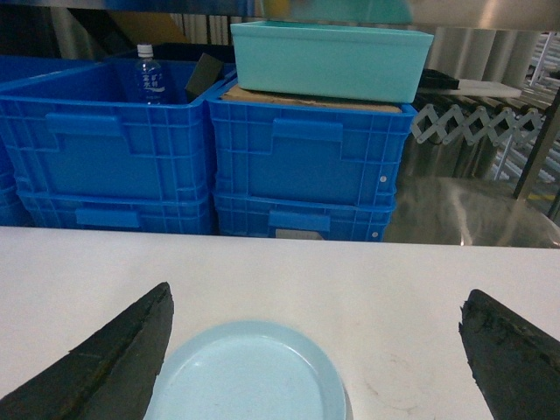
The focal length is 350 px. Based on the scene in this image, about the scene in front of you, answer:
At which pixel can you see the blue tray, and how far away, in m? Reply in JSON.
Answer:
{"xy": [247, 379], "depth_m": 0.356}

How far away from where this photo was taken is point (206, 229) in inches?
24.62

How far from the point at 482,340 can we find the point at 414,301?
41.1 centimetres

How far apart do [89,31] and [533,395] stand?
1.565 meters

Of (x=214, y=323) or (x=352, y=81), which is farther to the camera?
(x=352, y=81)

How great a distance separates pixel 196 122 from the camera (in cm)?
51.9

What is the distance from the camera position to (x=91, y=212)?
574mm

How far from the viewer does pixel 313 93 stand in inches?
23.00

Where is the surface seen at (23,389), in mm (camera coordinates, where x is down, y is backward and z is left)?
(31, -63, 47)

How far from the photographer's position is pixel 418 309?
0.460 m

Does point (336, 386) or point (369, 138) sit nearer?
point (336, 386)

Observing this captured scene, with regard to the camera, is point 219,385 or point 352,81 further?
point 352,81

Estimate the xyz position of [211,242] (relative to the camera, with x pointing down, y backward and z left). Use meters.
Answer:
(0.040, -0.565, 0.117)

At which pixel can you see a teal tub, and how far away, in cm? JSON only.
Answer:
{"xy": [332, 57], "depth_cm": 54.9}

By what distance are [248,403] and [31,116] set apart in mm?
496

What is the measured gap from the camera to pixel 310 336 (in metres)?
0.411

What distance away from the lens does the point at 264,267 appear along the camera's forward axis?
51.9 cm

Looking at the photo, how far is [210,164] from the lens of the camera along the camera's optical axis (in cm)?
59.3

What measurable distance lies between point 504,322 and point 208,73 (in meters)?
0.688
